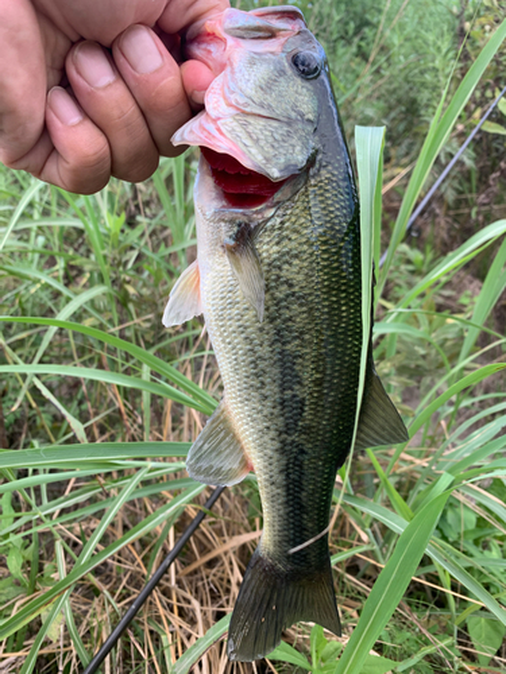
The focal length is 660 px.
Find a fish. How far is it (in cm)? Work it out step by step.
Pixel: (277, 309)
Edge pixels: (261, 12), (277, 643)
Apparent size = √((277 − 261)² + (643 − 12)²) = 631 px
Physical size ≈ 26.8 cm
Distance from the camera = focal length × physical size ÷ apparent size = 660 × 26.8 ÷ 631 = 28.0 cm
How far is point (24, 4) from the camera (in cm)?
26.9
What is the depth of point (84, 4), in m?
0.268
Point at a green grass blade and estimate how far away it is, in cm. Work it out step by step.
Pixel: (367, 235)
Edge pixels: (351, 445), (370, 127)
Apparent size = √((370 − 351)² + (445 − 127)²) = 319 px
Physical size ≈ 11.3 cm
Distance from the camera = focal length × physical size ÷ apparent size = 660 × 11.3 ÷ 319 = 23.4 cm
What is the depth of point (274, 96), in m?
0.281
